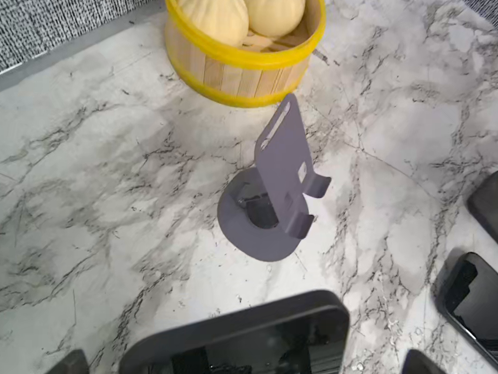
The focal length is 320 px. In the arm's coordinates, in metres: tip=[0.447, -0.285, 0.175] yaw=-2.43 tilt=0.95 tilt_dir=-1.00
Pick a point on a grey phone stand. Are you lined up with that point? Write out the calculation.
Grey phone stand: at (265, 220)
Going straight down, the gripper lands at: (240, 364)
Offset right in the image ≈ 0.053 m
Offset up in the image ≈ 0.103 m
Image right, in the arm's axes = (cos(yaw), sin(yaw)) = (cos(-2.43), sin(-2.43)) = (-0.757, -0.653)
Image up, in the arm's axes = (-sin(yaw), cos(yaw)) = (0.653, -0.757)
Move = offset right × image right + offset up × image up = 0.053 × (-0.757, -0.653) + 0.103 × (0.653, -0.757) = (0.027, -0.113) m
Goal = tip + move = (0.447, -0.285) + (0.027, -0.113) = (0.474, -0.398) m
Length of the move = √(0.027² + (-0.113)²) = 0.116 m
Lined up (within 0.02 m)? 0.116 ≥ 0.02, so no
